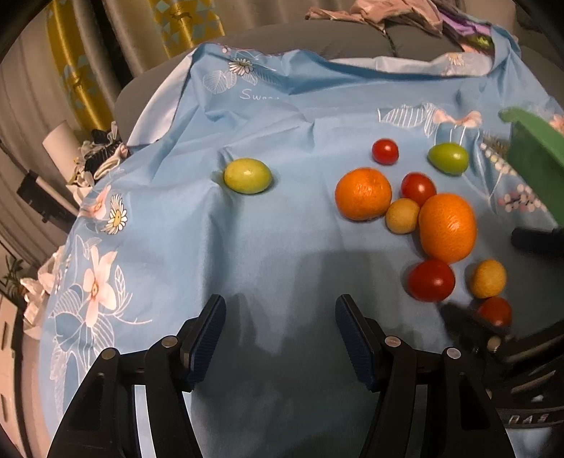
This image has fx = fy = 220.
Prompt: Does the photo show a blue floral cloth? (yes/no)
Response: Yes.

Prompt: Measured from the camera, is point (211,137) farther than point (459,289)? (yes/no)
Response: Yes.

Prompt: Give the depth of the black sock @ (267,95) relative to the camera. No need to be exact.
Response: Not in this picture.

